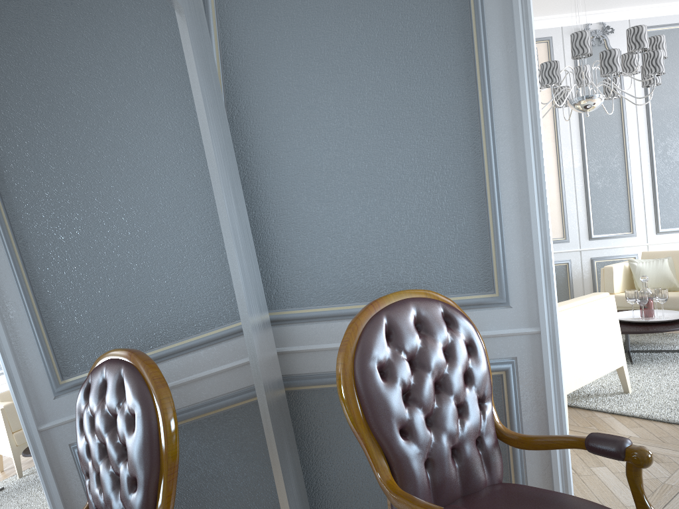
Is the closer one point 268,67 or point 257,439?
point 257,439

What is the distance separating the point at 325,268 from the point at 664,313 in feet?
10.7

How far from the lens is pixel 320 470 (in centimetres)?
176

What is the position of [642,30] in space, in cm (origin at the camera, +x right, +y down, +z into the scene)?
(178, -125, 345)

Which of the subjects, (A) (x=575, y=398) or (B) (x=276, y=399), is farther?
(A) (x=575, y=398)

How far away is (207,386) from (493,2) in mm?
1337

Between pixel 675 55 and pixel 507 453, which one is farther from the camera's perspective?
pixel 675 55

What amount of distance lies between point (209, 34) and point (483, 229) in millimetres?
957

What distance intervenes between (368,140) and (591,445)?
0.99 metres

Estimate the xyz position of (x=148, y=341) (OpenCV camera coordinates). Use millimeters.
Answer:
(-276, 141, 851)

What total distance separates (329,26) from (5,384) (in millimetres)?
1450

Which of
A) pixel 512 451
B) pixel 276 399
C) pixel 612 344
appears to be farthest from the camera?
pixel 612 344

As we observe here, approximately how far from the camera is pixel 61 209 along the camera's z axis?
2.24ft

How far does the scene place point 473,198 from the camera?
1.72 metres

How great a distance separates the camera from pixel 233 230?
4.81 ft

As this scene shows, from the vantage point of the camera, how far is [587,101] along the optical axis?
3816 millimetres

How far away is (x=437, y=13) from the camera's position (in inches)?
67.3

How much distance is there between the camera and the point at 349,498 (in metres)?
1.75

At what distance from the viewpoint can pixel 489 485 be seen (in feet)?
4.89

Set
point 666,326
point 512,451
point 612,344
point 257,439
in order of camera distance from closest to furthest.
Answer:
1. point 257,439
2. point 512,451
3. point 612,344
4. point 666,326

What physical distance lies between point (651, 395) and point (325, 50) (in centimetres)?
252

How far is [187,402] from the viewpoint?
952 millimetres

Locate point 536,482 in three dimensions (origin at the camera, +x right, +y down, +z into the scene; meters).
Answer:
(0.58, 0.70, 1.72)
